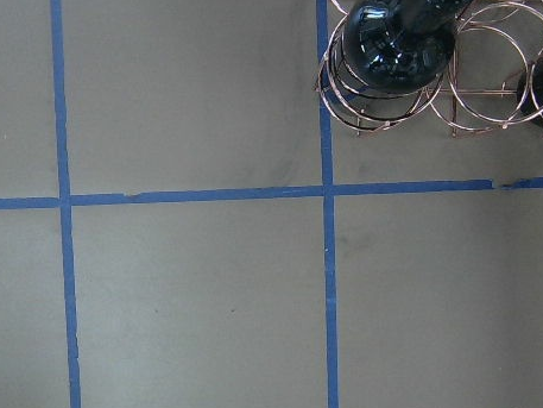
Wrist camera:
Q: What's the distance to the basket @ (x=488, y=106) from the camera position?
A: about 0.507 m
Q: Tell me how far into the scene pixel (x=194, y=38) sits, measured from the camera.
A: about 0.507 m
Q: Say the depth of pixel (x=121, y=108).
A: about 0.509 m
Q: distance camera pixel (x=352, y=242)
A: about 0.512 m
